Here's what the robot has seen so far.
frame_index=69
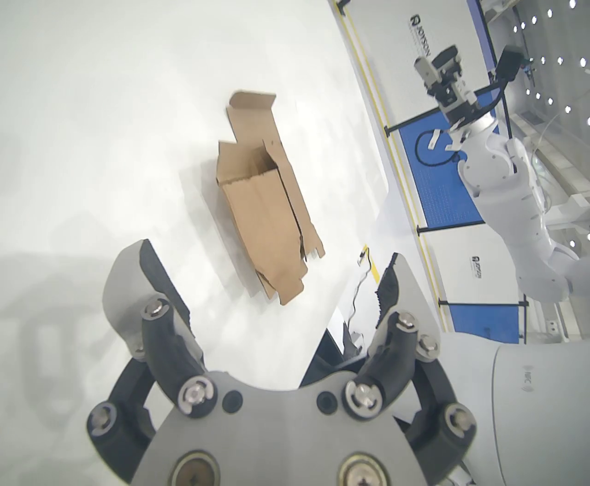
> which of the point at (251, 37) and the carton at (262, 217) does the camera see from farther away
The point at (251, 37).
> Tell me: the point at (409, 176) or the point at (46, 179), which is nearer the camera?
The point at (46, 179).
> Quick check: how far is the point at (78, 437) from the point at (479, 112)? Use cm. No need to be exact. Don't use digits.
Sixty-five centimetres.
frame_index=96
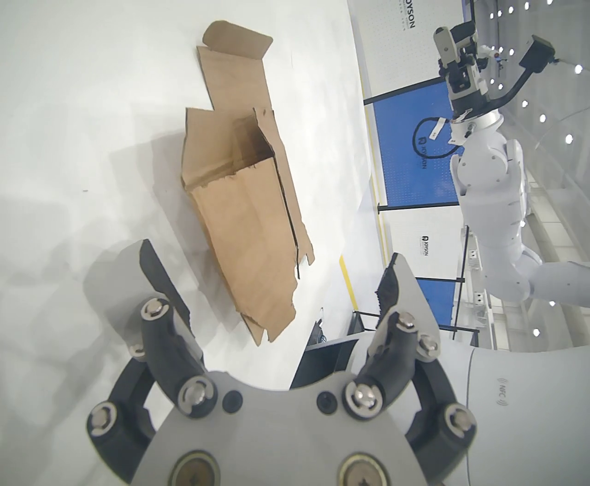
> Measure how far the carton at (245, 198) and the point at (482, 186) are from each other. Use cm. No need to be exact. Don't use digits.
Forty-eight centimetres.
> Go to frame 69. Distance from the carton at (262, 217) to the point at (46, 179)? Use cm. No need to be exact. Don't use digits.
Sixteen centimetres.
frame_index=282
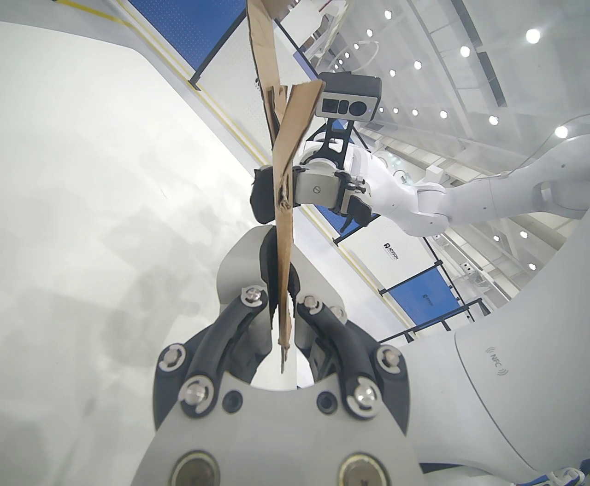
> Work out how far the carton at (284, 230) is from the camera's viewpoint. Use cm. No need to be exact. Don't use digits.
Ten centimetres.
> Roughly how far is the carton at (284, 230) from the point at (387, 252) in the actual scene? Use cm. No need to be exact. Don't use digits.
Three hundred seventy-six centimetres.
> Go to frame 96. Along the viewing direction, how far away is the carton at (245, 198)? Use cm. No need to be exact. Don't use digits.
Fourteen centimetres.
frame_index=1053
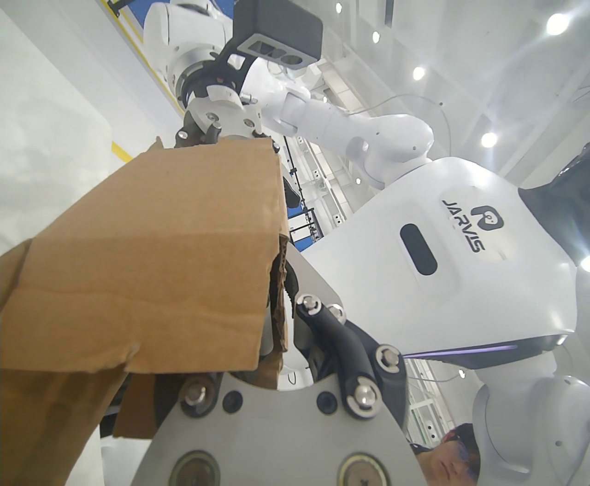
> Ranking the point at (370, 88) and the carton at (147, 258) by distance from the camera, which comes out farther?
The point at (370, 88).
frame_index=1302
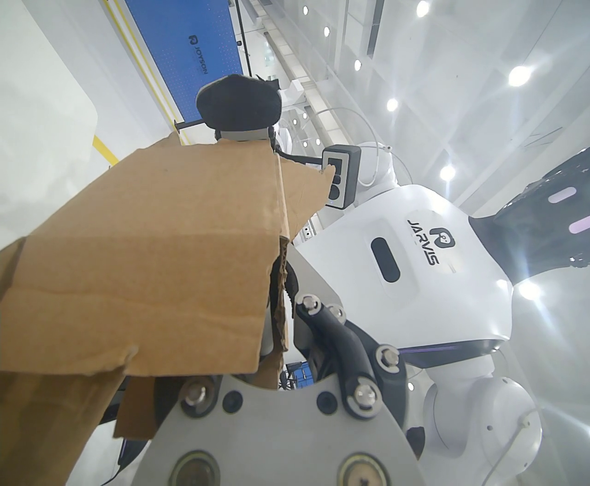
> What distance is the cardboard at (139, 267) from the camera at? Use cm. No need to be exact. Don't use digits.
Six centimetres.
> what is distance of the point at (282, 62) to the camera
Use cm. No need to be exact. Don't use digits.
Five hundred fifty-nine centimetres.
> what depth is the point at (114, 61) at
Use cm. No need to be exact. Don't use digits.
One hundred seventy-three centimetres.
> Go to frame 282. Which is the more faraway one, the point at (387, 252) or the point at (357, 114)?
The point at (387, 252).
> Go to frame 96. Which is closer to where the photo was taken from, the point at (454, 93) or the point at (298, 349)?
The point at (298, 349).
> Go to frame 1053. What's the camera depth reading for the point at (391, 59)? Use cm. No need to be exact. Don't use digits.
Four hundred twenty-two centimetres.
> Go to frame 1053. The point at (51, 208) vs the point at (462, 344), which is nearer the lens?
The point at (462, 344).
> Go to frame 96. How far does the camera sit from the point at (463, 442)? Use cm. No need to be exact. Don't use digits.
Six centimetres.
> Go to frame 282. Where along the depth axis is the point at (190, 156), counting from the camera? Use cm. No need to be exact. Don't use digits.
Forty-two centimetres.
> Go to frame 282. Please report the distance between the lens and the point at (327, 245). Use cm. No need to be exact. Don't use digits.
Three hundred fifteen centimetres.
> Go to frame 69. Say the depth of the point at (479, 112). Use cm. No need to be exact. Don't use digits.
Thirty-seven centimetres.
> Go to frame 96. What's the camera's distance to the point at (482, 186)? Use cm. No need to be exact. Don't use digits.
Forty centimetres.
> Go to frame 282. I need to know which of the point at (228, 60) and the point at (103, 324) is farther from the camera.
The point at (228, 60).
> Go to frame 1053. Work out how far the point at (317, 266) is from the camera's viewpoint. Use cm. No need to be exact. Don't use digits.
Thirty-seven centimetres.
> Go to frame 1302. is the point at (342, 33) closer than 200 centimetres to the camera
Nope.
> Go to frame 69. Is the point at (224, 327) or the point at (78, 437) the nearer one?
The point at (78, 437).
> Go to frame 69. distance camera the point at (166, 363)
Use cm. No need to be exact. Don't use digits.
Seven centimetres.
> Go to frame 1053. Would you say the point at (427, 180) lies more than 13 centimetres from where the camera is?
Yep.
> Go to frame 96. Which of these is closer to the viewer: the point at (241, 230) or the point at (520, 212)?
The point at (241, 230).
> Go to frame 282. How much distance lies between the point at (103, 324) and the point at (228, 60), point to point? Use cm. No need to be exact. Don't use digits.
Three hundred nine centimetres.
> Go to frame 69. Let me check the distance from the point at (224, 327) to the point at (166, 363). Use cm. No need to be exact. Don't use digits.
Fifteen centimetres.
